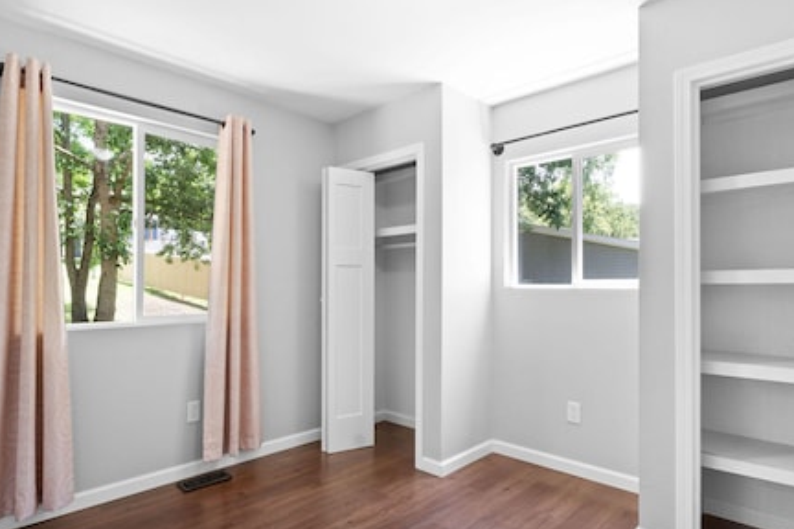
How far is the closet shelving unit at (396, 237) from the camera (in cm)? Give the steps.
Opposite edges: (375, 238), (416, 234)
Real span ≈ 33.9 cm
Span in pixels = sqrt((416 - 375)^2 + (238 - 234)^2) = 41 px
Focal length ≈ 480 px
Depth = focal length * real span / span in pixels = 480 * 33.9 / 41 = 396.9 cm
